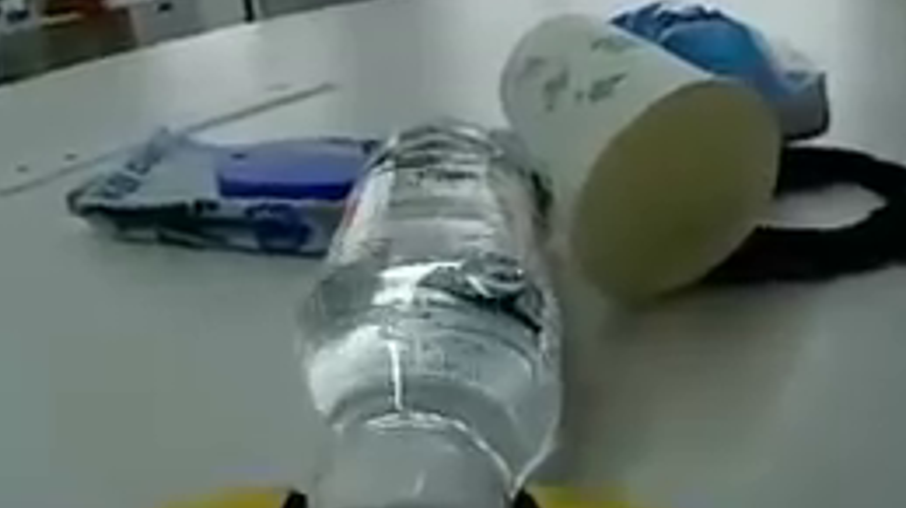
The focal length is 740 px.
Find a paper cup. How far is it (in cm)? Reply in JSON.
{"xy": [655, 152], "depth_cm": 19.4}
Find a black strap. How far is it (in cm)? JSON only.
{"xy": [897, 232], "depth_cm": 22.9}
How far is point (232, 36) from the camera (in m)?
1.104
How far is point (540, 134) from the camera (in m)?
0.227
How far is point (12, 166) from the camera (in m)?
0.482
